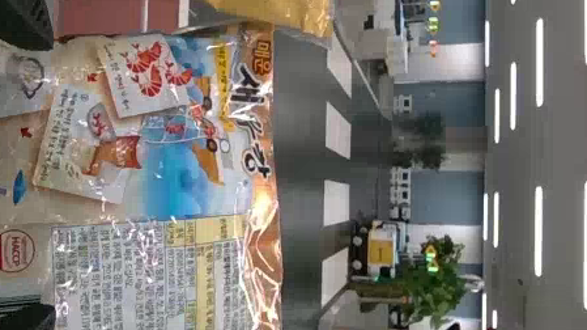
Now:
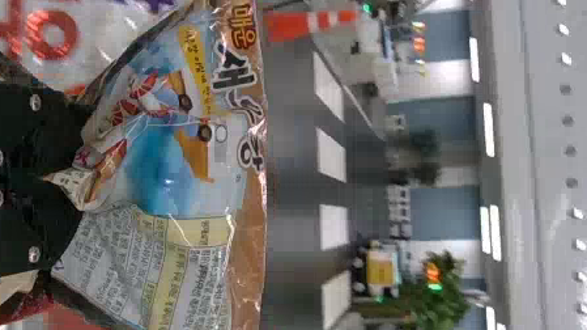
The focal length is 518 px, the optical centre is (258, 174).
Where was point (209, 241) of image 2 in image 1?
moved
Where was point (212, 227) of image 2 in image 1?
moved
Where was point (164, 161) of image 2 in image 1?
moved
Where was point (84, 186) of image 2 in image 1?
out of view
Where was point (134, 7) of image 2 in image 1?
out of view
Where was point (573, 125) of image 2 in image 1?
out of view
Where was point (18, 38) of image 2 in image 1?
out of view
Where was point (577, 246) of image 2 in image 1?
out of view
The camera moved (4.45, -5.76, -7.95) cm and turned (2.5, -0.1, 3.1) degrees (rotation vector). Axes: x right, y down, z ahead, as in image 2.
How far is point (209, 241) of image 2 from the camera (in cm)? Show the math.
In image 1: it moved, so can't triangulate
Estimated depth ≈ 14.3 cm
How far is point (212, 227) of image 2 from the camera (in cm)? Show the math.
In image 1: it moved, so can't triangulate
Estimated depth ≈ 14.2 cm
